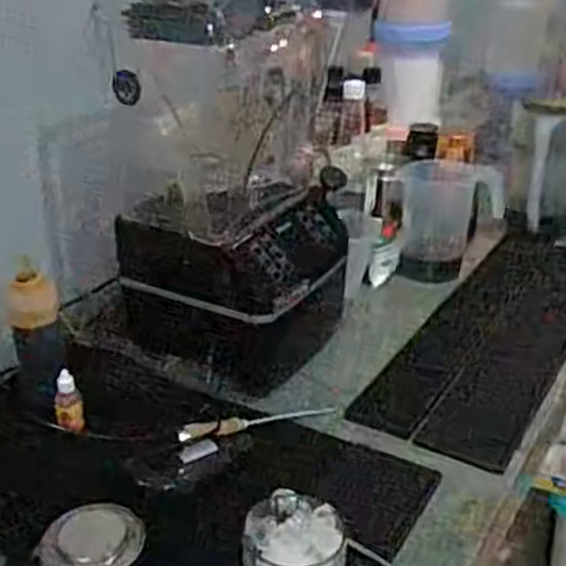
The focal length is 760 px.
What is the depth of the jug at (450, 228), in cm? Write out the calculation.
Opposite edges: (443, 159), (443, 282)
True size ≈ 19.9 cm
Size in pixels = 282 − 159 = 123 px
Distance = focal length × true size / size in pixels = 760 × 19.9 / 123 = 123.0 cm
